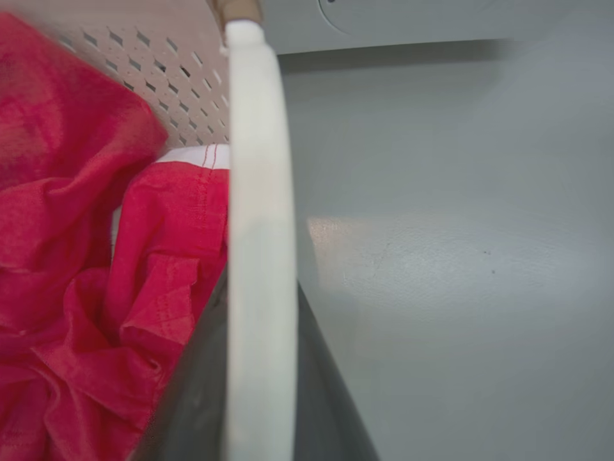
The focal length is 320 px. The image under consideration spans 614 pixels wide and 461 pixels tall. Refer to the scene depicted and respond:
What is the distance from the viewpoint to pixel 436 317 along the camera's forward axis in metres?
0.201

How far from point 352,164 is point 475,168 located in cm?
7.5

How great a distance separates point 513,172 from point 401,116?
76 millimetres

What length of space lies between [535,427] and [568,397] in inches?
1.00

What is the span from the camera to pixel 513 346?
0.194 metres

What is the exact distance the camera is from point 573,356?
19.1 cm

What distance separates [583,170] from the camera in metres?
0.202

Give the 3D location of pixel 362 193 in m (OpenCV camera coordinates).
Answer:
(0.035, -0.024, 0.215)

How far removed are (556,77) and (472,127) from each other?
56 mm

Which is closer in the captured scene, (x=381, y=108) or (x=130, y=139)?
(x=130, y=139)

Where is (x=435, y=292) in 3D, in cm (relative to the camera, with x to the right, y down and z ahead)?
(7.9, 3.8, 20.3)

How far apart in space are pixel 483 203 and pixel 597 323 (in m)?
0.093

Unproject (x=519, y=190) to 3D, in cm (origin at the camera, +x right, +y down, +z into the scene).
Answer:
(12.6, -2.4, 20.5)

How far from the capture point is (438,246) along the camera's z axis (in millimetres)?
206

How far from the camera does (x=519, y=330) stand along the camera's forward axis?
196mm

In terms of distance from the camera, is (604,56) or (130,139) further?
(604,56)

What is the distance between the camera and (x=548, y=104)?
0.690 ft

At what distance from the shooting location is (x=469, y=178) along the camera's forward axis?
210 mm

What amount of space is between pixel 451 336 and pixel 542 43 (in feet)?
0.627

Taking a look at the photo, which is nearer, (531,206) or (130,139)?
(130,139)

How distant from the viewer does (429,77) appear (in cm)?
22.3
